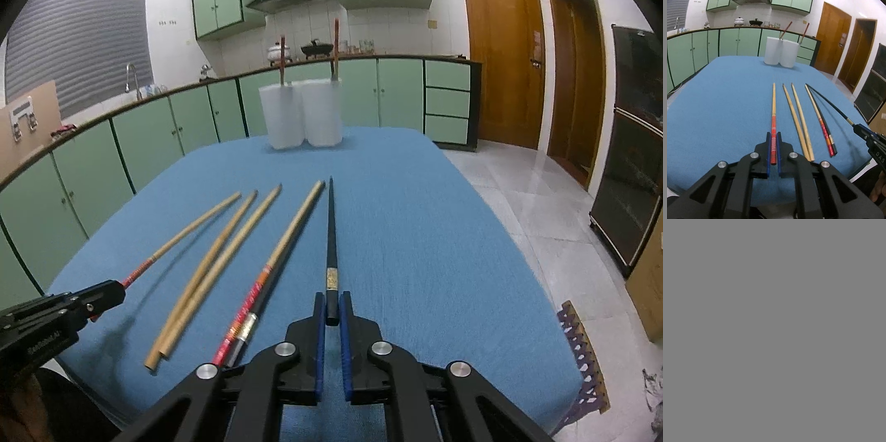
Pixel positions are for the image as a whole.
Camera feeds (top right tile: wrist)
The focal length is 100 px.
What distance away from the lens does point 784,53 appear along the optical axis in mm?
405

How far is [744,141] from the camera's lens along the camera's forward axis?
0.143 meters

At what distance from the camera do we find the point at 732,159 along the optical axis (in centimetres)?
11.8

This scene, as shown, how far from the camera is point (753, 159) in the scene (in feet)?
0.219

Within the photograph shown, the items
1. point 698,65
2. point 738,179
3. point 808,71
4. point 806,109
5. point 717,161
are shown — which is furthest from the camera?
point 698,65

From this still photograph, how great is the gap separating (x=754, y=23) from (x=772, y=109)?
2.347m

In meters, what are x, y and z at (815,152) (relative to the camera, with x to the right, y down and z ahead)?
(0.065, 0.069, 0.149)

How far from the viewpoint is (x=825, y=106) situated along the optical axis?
0.848ft

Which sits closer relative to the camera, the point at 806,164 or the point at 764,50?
the point at 806,164

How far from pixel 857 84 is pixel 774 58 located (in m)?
2.260

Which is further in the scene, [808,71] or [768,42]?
[808,71]

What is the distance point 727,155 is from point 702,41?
6.461 feet

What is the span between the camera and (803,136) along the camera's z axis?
16.4 cm

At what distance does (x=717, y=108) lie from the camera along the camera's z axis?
179 mm

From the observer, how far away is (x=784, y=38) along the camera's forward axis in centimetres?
165.3

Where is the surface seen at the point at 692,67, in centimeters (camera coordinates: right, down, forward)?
(-130.7, -65.7, 111.5)

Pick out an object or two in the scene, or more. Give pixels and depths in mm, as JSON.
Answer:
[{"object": "blue table", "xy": [714, 109], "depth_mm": 175}, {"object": "red-handled chopstick", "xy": [773, 118], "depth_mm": 174}]

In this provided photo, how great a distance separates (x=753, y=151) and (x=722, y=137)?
0.171ft
